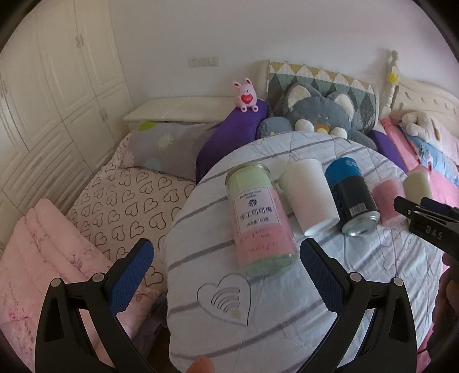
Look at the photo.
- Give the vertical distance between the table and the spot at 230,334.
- 0.0 cm
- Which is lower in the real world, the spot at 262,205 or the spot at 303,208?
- the spot at 303,208
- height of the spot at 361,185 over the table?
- 5.5 cm
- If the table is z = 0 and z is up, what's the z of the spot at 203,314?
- 0.0 cm
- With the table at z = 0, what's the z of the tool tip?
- 9.1 cm
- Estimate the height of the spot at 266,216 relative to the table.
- 6.1 cm
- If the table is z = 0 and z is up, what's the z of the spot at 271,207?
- 6.0 cm
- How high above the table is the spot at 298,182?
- 5.2 cm
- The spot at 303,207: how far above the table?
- 4.1 cm
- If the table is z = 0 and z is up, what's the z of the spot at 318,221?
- 4.3 cm
